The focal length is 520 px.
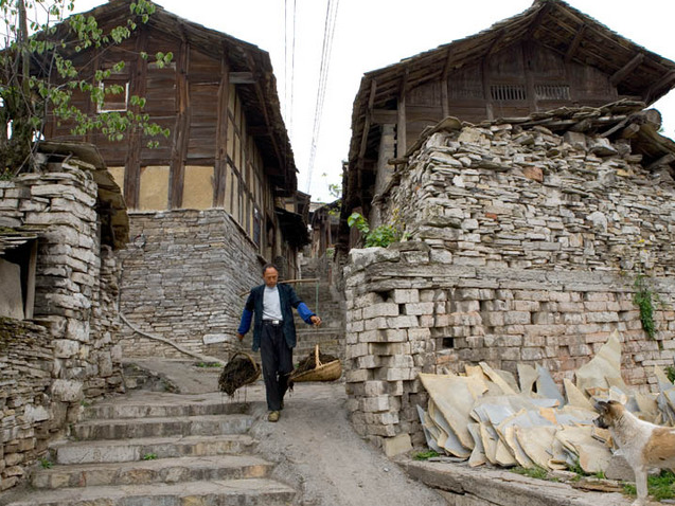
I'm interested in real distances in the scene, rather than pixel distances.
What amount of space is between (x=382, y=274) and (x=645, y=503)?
3.25 metres

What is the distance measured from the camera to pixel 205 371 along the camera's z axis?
10.7 meters

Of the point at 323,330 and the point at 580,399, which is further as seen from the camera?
the point at 323,330

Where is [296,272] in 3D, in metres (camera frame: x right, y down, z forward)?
(-2.15, 1.04, 27.79)

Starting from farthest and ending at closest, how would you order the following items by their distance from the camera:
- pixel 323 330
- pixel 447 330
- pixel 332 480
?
pixel 323 330 → pixel 447 330 → pixel 332 480

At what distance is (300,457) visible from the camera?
528cm

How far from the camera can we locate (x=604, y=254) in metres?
7.16

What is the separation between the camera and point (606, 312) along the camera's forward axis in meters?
6.86

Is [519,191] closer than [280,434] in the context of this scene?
No

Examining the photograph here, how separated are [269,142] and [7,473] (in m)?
14.1

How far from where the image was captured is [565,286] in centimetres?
667

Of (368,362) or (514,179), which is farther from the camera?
(514,179)

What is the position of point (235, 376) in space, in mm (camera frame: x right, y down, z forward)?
(-1221, 1494, 6400)

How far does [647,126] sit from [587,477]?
5.99 m

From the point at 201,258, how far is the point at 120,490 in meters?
8.87

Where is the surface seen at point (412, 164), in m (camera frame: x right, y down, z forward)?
(1.10, -1.29, 7.53)

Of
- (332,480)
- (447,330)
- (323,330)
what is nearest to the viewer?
(332,480)

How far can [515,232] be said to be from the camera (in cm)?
668

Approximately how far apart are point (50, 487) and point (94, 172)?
3514 mm

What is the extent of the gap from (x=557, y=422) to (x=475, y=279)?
188 cm

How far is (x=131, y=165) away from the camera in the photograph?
13812mm

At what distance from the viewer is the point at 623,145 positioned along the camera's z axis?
7808 mm

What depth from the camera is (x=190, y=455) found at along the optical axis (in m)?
5.49
